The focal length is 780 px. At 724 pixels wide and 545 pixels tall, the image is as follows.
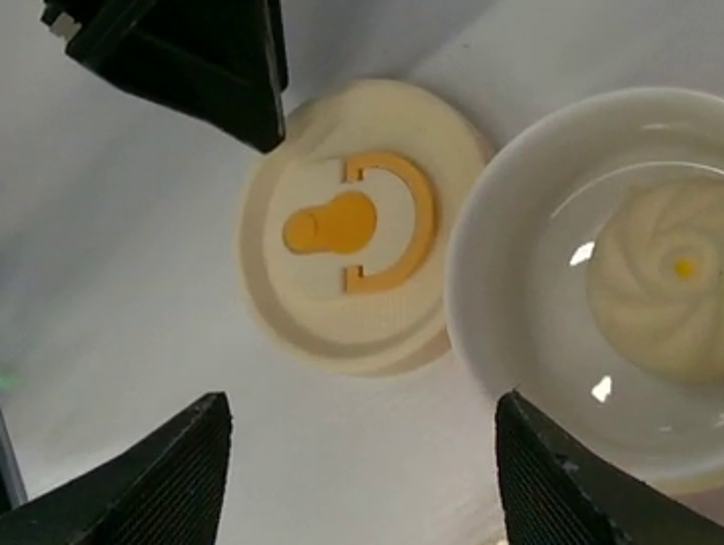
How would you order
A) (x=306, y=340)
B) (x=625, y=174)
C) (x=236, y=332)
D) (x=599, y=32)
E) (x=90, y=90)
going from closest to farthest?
(x=625, y=174)
(x=599, y=32)
(x=306, y=340)
(x=236, y=332)
(x=90, y=90)

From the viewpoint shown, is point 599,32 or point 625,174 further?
point 599,32

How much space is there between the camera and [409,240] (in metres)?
0.289

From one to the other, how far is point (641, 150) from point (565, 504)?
0.167m

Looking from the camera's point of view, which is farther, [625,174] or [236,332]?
[236,332]

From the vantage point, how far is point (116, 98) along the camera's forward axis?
0.404 metres

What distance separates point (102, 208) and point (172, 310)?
74 millimetres

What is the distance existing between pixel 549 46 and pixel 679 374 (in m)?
0.135

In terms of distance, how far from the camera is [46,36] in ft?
1.446

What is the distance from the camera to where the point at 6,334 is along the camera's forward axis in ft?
1.370

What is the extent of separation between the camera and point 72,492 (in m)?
0.095

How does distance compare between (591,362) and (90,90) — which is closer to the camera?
(591,362)

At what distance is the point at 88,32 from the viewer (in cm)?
24.8

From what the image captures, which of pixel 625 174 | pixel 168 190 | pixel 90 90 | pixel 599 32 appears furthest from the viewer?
pixel 90 90

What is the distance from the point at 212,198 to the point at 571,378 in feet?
0.615

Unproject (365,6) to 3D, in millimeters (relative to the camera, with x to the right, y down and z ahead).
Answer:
(2, -112, 335)

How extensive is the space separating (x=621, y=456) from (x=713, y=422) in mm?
32

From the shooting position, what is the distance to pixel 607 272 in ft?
0.732

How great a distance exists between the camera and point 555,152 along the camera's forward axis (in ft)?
0.780

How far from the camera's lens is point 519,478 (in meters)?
0.128

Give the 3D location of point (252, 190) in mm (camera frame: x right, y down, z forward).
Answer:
(-46, -34, 328)

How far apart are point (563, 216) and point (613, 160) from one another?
2.5 cm

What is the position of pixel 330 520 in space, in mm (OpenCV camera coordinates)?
(-12, 97, 304)
